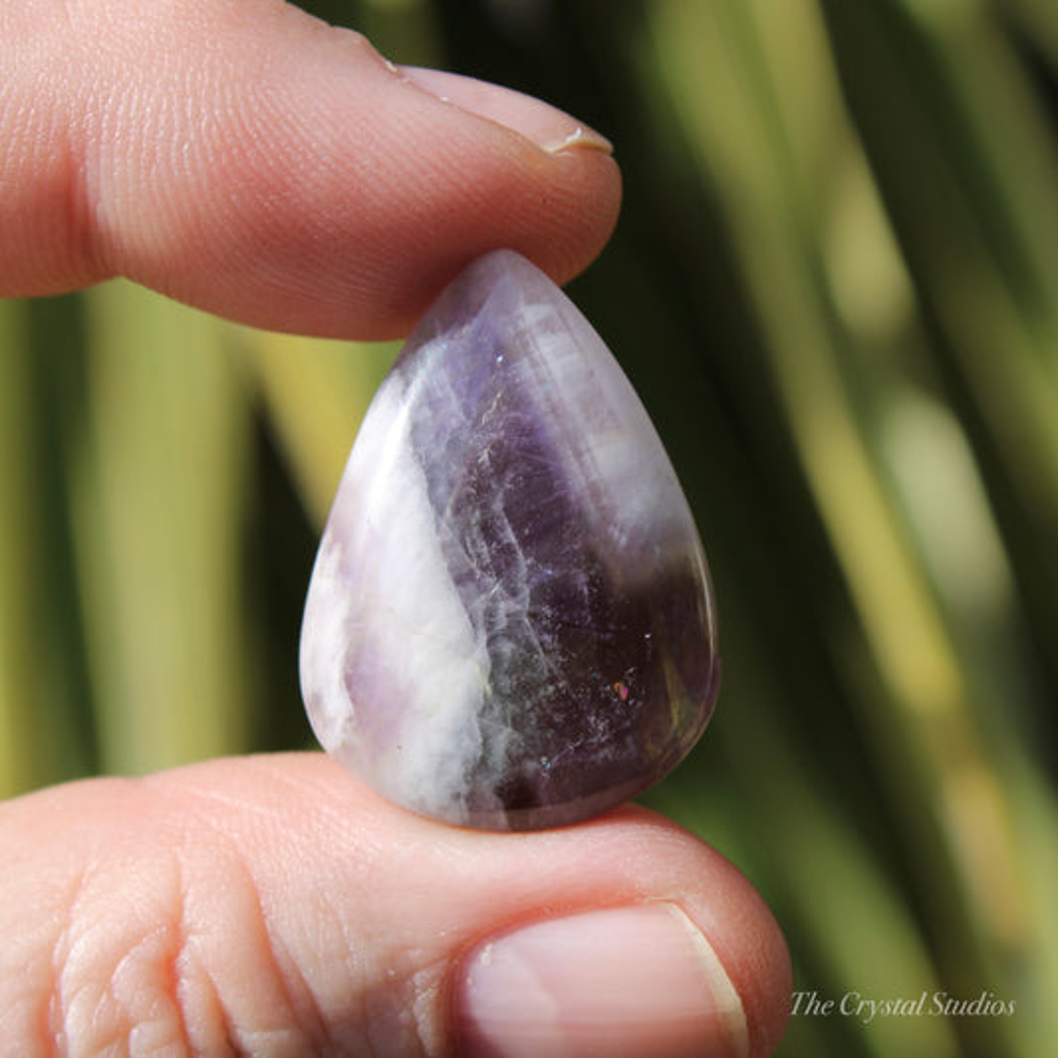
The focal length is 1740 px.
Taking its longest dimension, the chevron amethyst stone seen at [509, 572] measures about 3 centimetres.
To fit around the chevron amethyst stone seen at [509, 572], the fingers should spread 2 centimetres.
